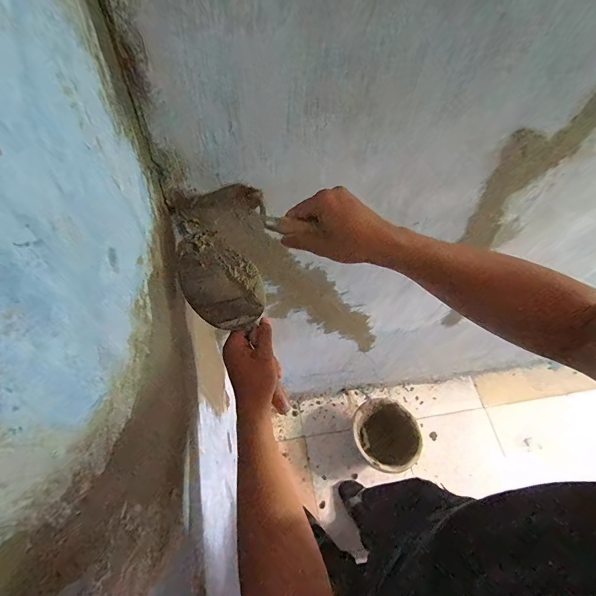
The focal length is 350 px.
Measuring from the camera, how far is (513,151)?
0.526 metres

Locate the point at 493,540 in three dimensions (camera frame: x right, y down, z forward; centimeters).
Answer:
(18.7, 23.1, 33.3)

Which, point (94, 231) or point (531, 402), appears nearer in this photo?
point (94, 231)

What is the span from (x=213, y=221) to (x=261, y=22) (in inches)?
10.47

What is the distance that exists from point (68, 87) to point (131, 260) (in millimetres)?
138

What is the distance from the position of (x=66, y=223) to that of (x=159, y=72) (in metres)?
0.231

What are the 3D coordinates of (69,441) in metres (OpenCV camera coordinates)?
(-0.112, 0.070, 0.171)

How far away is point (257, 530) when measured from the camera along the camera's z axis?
38.2 centimetres

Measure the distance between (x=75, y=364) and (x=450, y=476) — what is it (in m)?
1.594

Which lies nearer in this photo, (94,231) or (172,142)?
(94,231)

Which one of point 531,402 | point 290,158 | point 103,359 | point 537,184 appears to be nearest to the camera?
point 103,359

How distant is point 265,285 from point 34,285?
563 millimetres

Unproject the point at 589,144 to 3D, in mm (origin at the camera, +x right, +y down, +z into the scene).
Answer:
(450, -237, 539)

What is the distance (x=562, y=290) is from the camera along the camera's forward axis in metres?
0.367

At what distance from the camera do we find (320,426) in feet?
4.853

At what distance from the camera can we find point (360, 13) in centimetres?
34.1

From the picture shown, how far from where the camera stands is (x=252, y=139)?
429 millimetres

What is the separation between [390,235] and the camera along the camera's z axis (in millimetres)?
386

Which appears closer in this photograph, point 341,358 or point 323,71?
point 323,71

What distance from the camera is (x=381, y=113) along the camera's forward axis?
17.31 inches

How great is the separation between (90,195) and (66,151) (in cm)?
3.4

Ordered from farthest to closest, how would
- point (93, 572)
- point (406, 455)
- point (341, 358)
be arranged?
point (406, 455) > point (341, 358) > point (93, 572)

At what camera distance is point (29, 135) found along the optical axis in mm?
175
